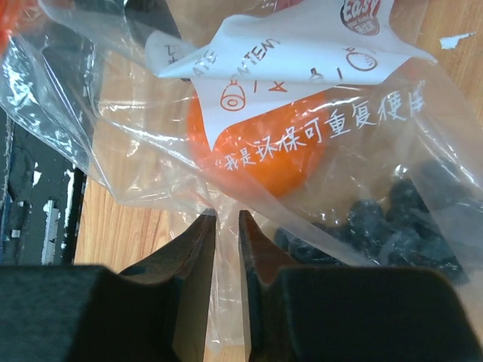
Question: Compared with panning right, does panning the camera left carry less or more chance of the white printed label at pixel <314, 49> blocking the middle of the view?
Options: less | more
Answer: less

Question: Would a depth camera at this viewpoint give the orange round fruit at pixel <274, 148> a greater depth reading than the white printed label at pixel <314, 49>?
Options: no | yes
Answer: yes

